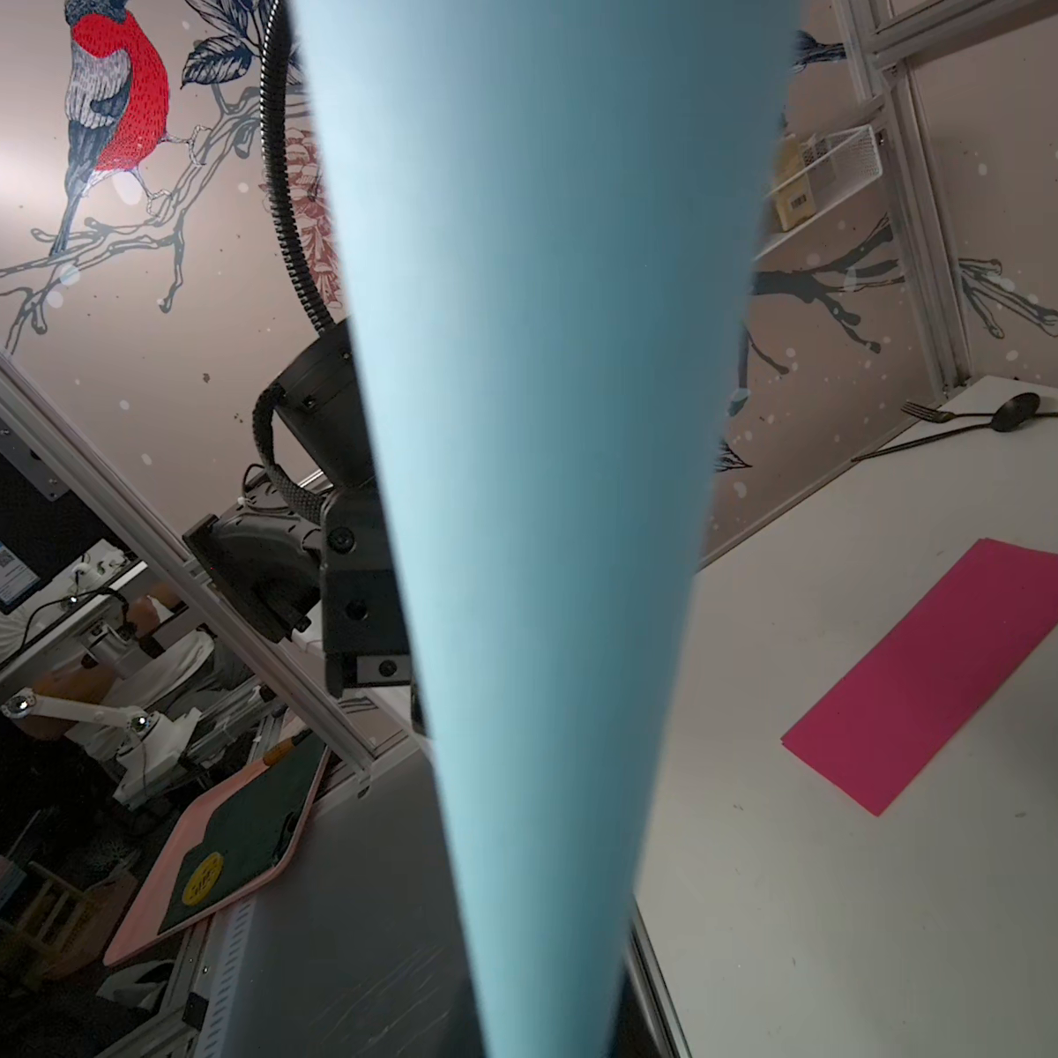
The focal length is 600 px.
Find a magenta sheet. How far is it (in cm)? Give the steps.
Position in the image: (937, 666)
Opposite edges: (828, 779), (1040, 551)
Apparent span = sqrt((1040 - 828)^2 + (779 - 551)^2) = 311 px
Real span ≈ 29.6 cm
Distance = focal length * real span / apparent span = 600 * 29.6 / 311 = 57.1 cm
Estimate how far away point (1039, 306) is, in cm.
72.4
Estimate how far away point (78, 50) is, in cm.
56.9
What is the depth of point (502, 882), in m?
0.07
